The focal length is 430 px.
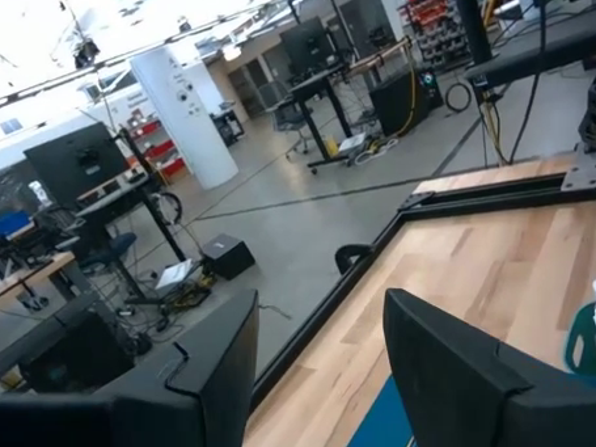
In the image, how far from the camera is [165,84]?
16.579 feet

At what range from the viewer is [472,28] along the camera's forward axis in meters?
1.136

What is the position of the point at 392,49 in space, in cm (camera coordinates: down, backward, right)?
(-212.9, -524.9, 114.7)

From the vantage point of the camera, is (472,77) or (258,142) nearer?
(472,77)

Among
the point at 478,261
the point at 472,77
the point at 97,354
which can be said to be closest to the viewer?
the point at 478,261

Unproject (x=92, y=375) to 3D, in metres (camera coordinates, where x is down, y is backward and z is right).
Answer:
(0.939, -2.552, -1.272)

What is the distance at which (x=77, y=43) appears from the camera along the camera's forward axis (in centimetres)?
480.1

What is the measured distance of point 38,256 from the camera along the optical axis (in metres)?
3.116

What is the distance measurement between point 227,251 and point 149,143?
9.337 feet

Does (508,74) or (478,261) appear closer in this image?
(478,261)

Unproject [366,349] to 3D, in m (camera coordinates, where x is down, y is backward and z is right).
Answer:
(0.171, -0.577, 0.092)

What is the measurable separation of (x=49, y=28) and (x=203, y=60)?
1.864m

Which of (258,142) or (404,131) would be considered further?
(258,142)

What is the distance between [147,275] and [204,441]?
4.052m

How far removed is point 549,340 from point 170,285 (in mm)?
3184

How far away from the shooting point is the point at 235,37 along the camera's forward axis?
567.3cm

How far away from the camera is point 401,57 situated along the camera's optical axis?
553.0 cm

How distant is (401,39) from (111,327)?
4.596m

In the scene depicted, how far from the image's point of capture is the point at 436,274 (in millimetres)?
658

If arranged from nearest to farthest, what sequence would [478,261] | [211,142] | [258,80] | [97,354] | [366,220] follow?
[478,261] < [97,354] < [366,220] < [211,142] < [258,80]

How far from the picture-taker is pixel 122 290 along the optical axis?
3.506m

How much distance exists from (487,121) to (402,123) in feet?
12.622

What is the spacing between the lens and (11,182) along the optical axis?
4.204 metres
